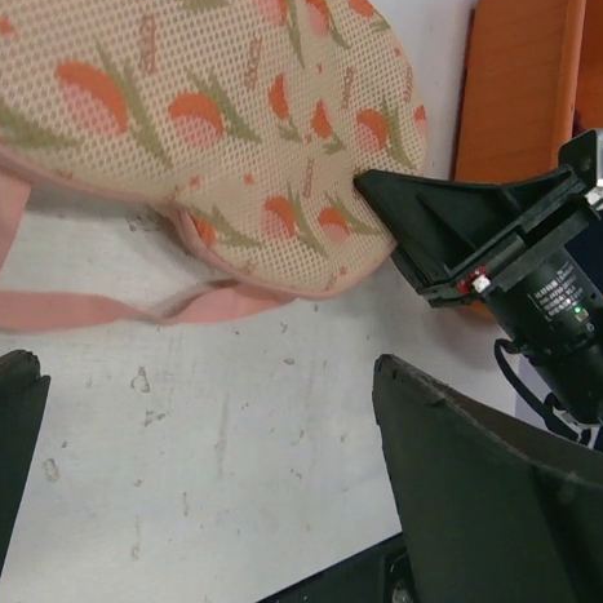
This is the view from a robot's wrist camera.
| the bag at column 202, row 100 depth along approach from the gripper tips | 12 centimeters |
